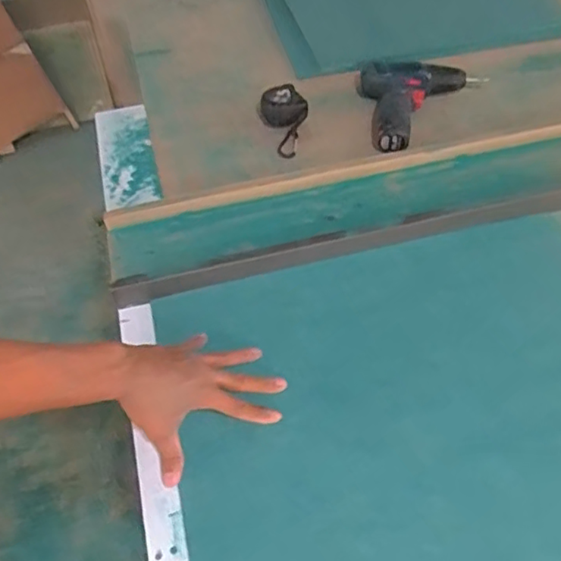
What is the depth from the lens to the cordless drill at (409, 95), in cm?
92.7
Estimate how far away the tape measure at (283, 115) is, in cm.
92.6
